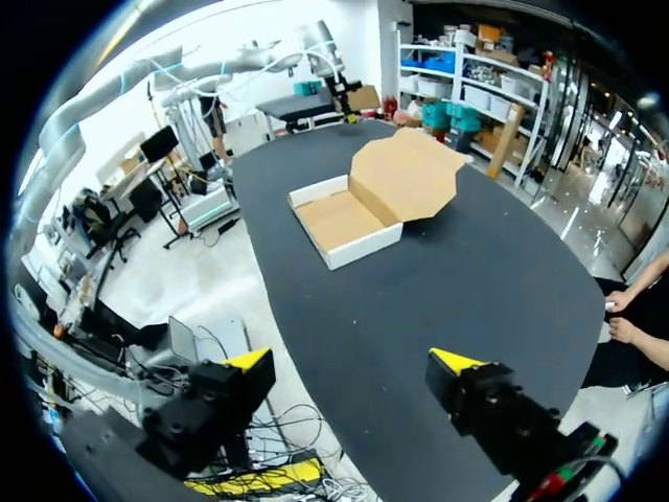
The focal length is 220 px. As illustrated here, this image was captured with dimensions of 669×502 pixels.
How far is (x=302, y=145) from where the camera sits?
707 mm

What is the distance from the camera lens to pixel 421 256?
37.0 cm

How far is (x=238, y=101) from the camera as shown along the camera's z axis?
78.21 inches

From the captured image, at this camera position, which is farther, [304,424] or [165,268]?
[165,268]

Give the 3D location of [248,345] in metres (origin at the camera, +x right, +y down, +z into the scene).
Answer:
(-0.510, 0.385, 0.967)

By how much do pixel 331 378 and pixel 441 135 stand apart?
3.097m

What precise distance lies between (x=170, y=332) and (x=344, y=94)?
3.995 ft

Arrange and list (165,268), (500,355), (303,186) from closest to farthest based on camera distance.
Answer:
(500,355) → (303,186) → (165,268)

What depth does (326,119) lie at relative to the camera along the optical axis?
267.7 cm

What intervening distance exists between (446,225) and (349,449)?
0.427 meters

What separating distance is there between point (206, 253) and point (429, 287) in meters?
1.698

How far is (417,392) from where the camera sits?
23.9cm

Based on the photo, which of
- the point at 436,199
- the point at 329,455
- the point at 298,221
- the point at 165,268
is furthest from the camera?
the point at 165,268

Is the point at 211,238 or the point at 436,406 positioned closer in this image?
the point at 436,406

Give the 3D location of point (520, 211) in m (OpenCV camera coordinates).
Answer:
(0.465, -0.156, 0.452)

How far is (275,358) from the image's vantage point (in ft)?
3.162

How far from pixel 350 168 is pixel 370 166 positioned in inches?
5.89

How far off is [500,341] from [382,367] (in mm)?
190

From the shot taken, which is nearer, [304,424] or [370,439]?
[370,439]

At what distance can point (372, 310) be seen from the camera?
315mm

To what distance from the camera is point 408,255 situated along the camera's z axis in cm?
37.2

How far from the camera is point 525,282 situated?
32.4 cm

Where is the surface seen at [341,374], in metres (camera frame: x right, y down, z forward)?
(-0.011, 0.137, 0.260)
